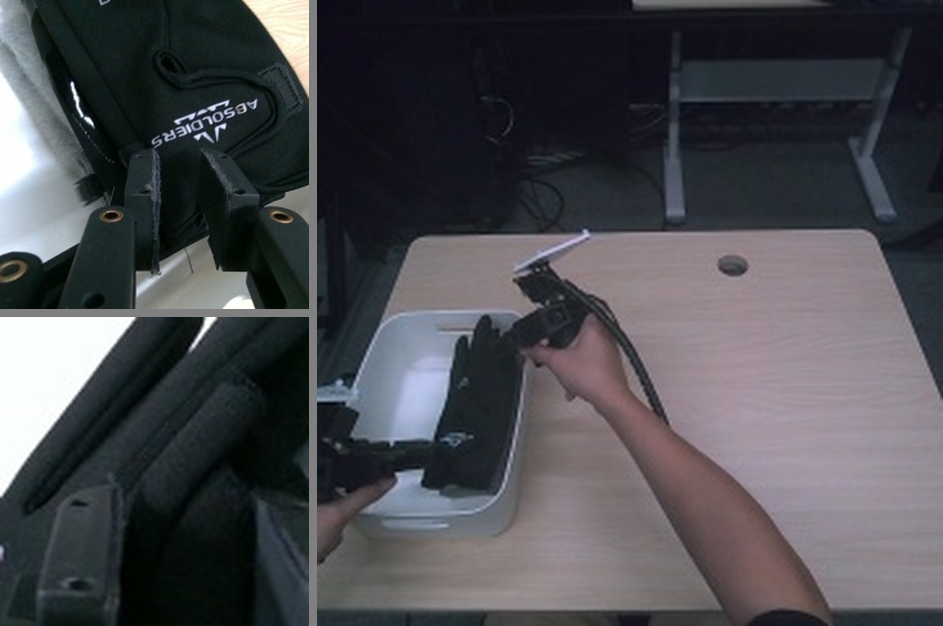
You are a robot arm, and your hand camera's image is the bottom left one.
Question: Looking at this photo, what's the depth of the surface at (x=208, y=444)? Reply in plain English.
Answer: Approximately 0.109m.

Question: Which is farther from the spot the photo was taken from, the surface at (x=16, y=429) or the surface at (x=250, y=585)? Reply in plain English.
Answer: The surface at (x=16, y=429) is the farther one.

Question: Need to know the nearer one: the surface at (x=295, y=411) or the surface at (x=148, y=543). Reply in plain English.
Answer: The surface at (x=148, y=543), by the look of it.

Question: How far away from the viewer does the surface at (x=46, y=477) sit? Reply in plain English.
Answer: 0.148m from the camera.

Question: How far off is the surface at (x=145, y=375) from whoever took this picture? Reply in plain English.
Answer: It's roughly 0.151m from the lens.

Question: Quick check: how far is the surface at (x=295, y=411) from the surface at (x=46, y=477)? Reply in plain English.
Answer: Looks like 0.057m.

